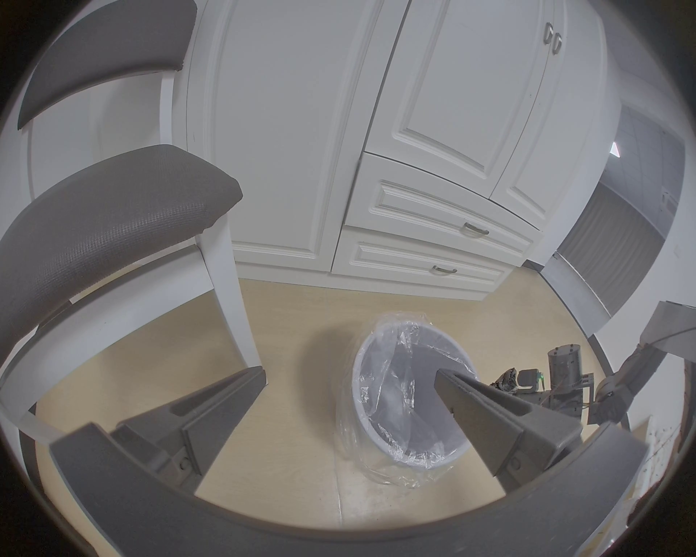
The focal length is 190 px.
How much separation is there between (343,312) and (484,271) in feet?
1.947

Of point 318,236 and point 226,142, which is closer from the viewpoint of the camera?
point 226,142

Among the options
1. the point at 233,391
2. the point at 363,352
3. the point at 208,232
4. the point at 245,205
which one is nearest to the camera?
the point at 233,391

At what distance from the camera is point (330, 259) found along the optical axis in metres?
0.564

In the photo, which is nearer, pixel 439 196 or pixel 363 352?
pixel 363 352

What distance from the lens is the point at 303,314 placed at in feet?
1.843

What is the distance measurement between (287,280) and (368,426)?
1.699 ft

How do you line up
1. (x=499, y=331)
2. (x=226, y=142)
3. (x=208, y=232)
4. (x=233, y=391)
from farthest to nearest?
(x=499, y=331) > (x=226, y=142) > (x=208, y=232) > (x=233, y=391)

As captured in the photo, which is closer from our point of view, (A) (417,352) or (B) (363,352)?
(B) (363,352)

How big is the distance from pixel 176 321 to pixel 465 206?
2.879 feet

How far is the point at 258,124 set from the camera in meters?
0.292

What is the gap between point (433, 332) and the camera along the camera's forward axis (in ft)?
1.117

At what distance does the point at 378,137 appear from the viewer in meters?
0.340

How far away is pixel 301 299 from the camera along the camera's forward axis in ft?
1.970

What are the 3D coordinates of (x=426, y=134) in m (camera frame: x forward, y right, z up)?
(0.336, 0.175, 0.321)

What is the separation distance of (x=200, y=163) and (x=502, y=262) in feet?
3.058

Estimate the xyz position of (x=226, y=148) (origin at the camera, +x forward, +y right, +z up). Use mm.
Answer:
(311, -264, 284)

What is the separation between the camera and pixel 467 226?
1.591 feet

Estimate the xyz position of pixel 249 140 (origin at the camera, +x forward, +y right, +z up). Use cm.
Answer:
(31.3, -20.7, 29.1)

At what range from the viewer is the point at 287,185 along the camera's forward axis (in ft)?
1.298

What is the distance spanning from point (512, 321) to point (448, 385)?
3.713 feet

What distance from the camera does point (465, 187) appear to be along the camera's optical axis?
0.422 m

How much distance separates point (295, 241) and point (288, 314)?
21.7 centimetres
